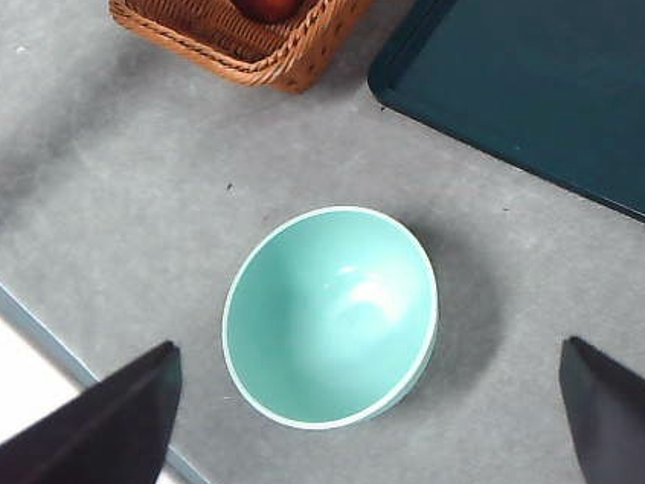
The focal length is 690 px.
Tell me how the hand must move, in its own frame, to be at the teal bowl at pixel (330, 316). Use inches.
left by 1.0; down by 5.7; forward by 10.0
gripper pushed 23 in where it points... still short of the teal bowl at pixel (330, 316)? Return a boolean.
False
